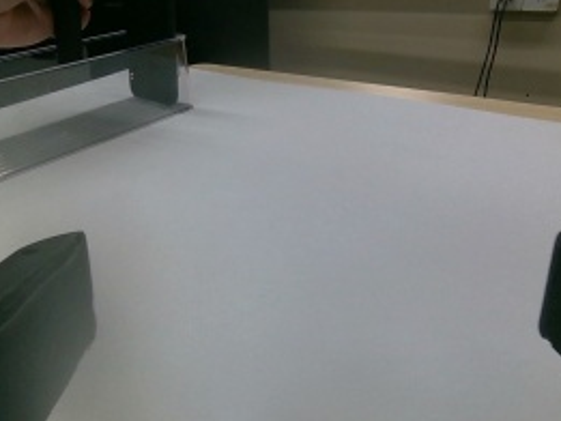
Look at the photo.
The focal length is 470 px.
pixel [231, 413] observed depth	171 mm
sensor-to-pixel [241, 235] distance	275 mm
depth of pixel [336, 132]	408 mm
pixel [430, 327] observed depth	202 mm
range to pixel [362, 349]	194 mm
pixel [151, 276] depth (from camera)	247 mm
